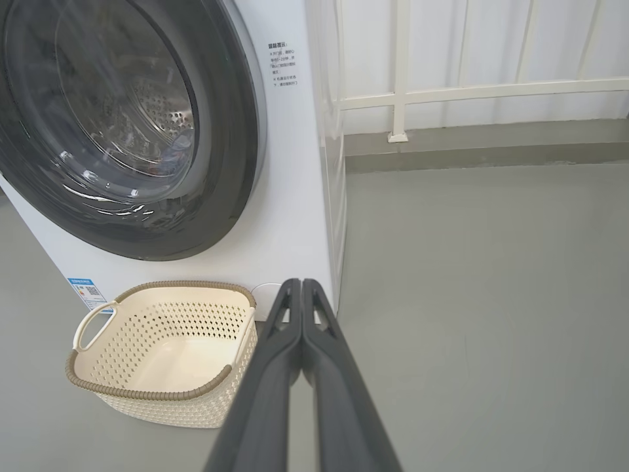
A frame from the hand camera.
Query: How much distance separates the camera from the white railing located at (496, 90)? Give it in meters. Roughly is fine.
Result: Around 1.11 m
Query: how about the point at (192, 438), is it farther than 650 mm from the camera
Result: Nope
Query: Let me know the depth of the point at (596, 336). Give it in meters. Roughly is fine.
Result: Around 0.54 m
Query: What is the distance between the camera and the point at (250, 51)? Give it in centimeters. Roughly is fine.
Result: Around 34 cm
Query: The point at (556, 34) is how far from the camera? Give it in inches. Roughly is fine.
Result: Around 40 in
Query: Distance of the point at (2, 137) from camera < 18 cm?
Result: Nope
